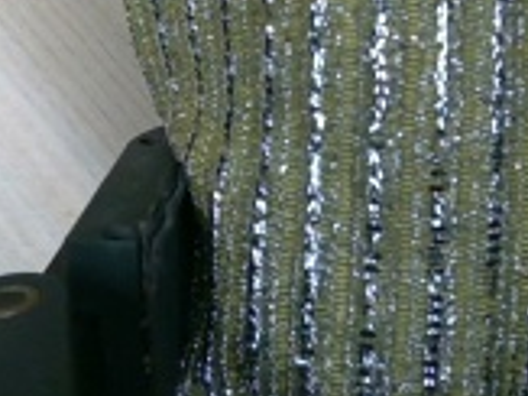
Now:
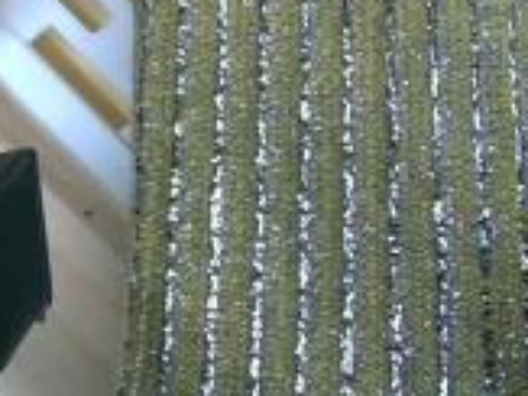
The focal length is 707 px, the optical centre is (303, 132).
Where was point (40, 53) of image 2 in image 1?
out of view
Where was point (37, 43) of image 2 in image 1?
out of view
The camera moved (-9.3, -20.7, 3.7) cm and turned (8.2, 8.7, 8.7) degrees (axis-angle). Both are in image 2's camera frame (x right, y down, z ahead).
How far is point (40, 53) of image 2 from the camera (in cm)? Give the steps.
In image 1: out of view, so can't triangulate
Depth ≈ 11.9 cm
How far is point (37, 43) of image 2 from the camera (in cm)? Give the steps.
In image 1: out of view, so can't triangulate
Depth ≈ 11.9 cm
